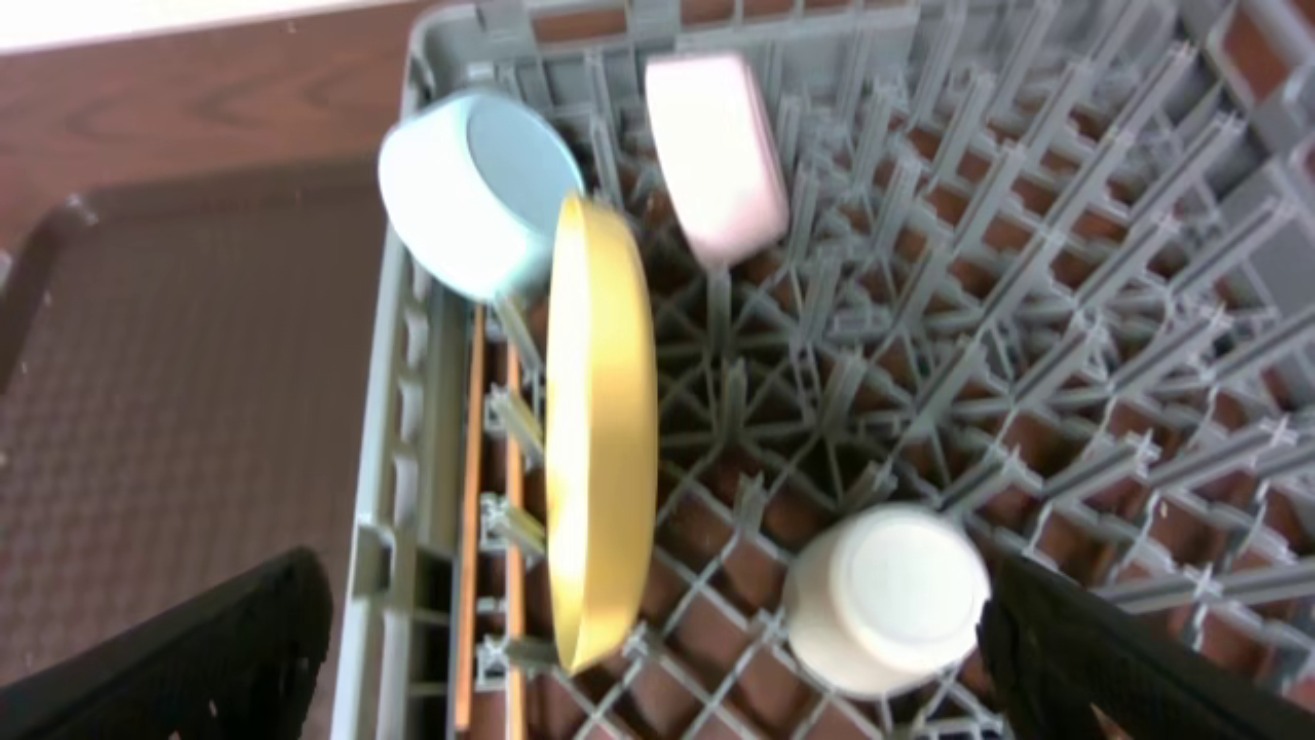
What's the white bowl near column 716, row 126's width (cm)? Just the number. 5.8
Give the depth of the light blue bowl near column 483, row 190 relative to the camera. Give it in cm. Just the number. 32.8
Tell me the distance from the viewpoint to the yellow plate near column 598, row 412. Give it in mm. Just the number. 189
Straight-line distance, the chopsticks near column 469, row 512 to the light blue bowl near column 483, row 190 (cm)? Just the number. 16.8
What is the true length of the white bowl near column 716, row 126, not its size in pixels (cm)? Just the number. 10.5
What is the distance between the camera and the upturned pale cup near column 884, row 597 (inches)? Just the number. 9.5
